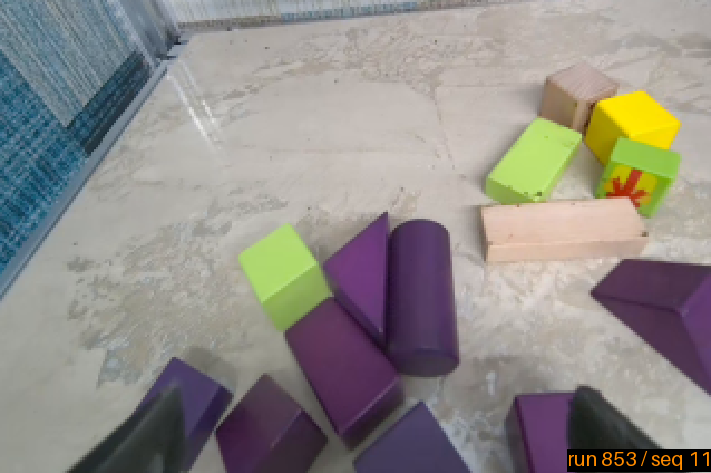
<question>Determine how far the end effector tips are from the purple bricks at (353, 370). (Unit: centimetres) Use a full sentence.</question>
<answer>The gap from the gripper tips to the purple bricks at (353, 370) is around 6.4 centimetres.</answer>
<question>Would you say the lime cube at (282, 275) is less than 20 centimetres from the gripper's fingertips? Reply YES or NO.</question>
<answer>YES</answer>
